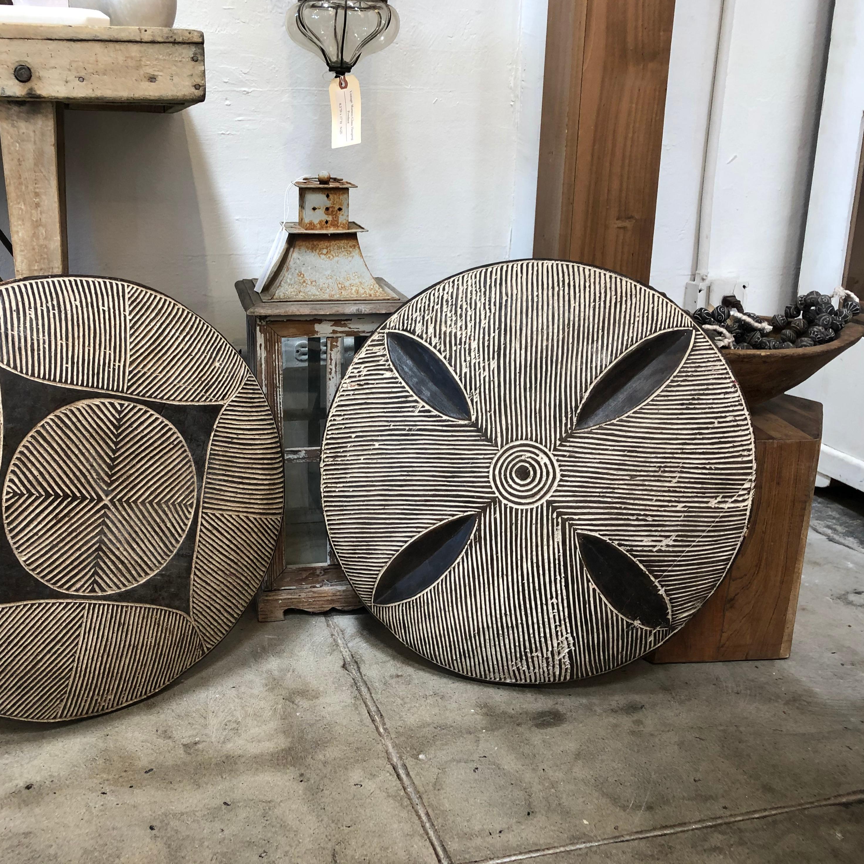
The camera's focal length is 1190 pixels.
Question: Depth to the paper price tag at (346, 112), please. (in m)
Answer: Close to 2.080 meters.

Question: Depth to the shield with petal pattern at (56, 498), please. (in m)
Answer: Close to 1.672 meters.

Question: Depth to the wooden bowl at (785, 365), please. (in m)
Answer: Close to 1.788 meters.

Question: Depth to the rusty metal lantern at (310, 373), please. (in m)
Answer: Close to 2.046 meters.

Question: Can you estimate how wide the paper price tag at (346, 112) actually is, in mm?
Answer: It measures about 54 millimeters.

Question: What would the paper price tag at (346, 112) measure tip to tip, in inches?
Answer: Probably 4.9 inches.

